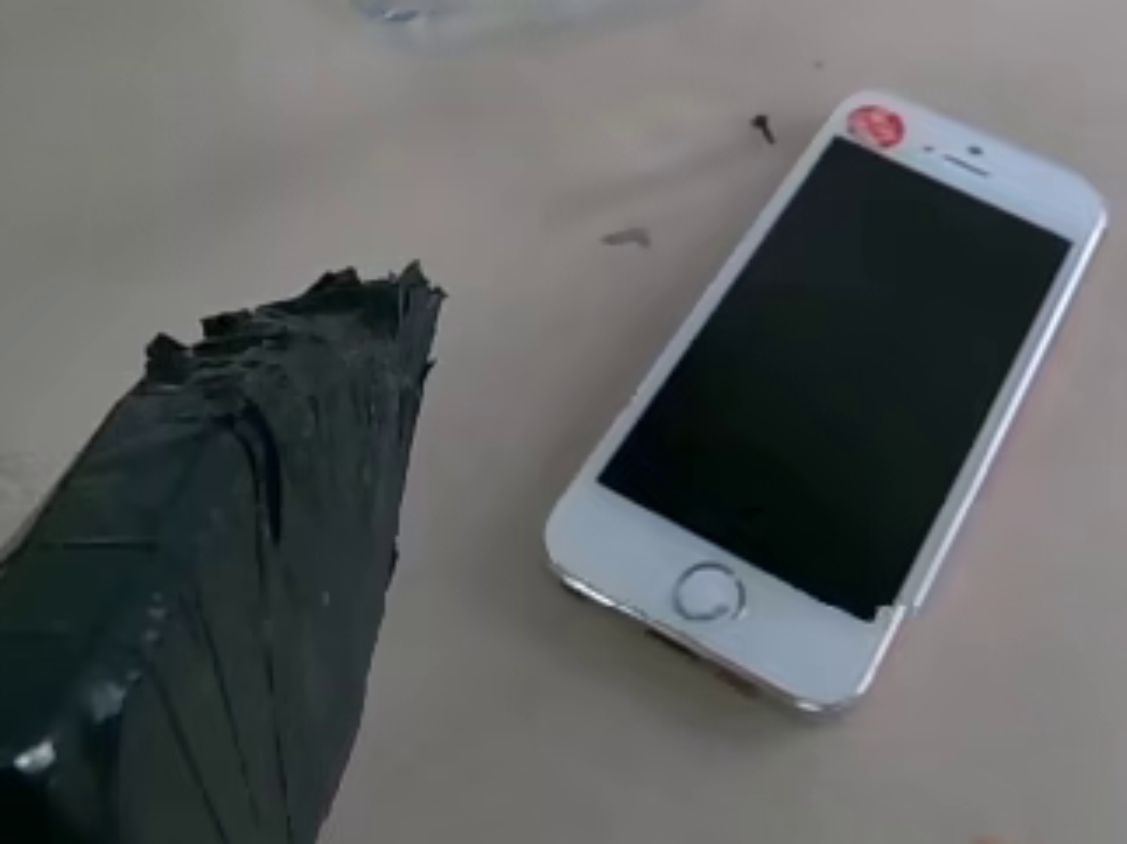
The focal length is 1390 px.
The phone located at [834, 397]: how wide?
2.2 in
